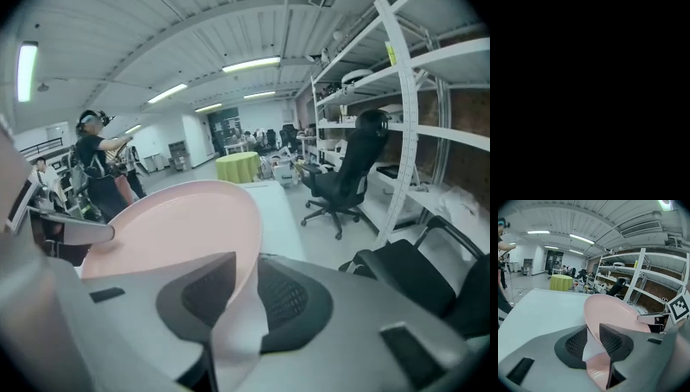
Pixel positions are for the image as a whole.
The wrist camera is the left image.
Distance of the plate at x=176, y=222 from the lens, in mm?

approximately 193 mm

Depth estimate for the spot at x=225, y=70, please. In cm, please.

approximately 211.7 cm

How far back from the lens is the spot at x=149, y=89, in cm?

approximately 246.7 cm

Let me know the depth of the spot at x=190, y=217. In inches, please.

approximately 8.0 in

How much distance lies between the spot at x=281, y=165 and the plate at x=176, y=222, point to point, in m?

approximately 2.133 m

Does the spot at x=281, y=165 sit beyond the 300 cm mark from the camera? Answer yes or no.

no

